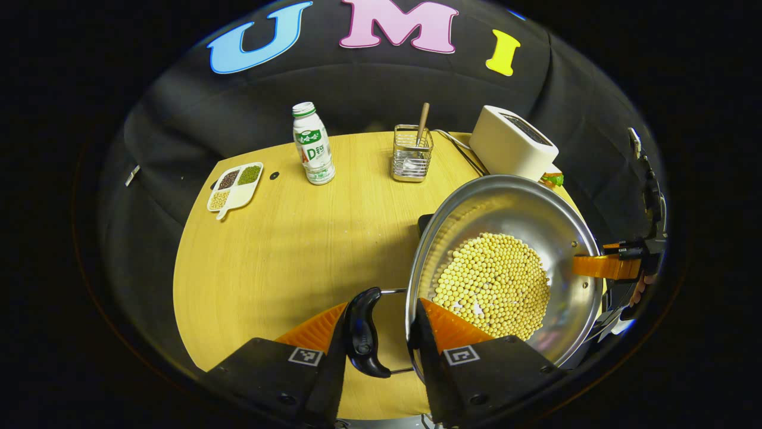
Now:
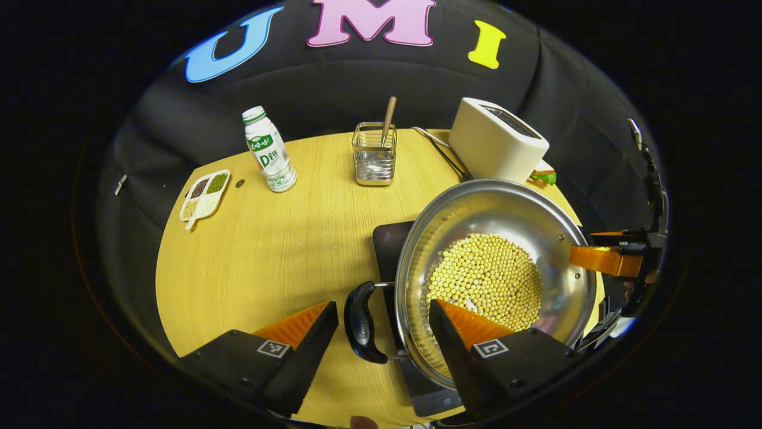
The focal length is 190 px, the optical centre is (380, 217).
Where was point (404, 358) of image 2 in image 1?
hidden
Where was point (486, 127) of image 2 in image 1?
[504, 133]
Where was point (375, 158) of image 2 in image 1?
[410, 157]
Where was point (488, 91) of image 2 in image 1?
[503, 97]
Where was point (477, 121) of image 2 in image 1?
[496, 127]
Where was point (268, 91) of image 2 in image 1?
[300, 88]
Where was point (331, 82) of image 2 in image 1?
[362, 84]
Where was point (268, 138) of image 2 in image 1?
[317, 133]
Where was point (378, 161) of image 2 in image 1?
[413, 160]
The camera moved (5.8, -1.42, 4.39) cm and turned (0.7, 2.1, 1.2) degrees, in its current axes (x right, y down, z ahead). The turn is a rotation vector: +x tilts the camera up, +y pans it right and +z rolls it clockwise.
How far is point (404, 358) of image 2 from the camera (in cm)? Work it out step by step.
In image 1: hidden, so can't triangulate
Estimated depth ≈ 15.0 cm
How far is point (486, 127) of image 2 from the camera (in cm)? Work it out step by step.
In image 1: (504, 133)
Lens distortion: too large to triangulate
Estimated depth ≈ 29.0 cm
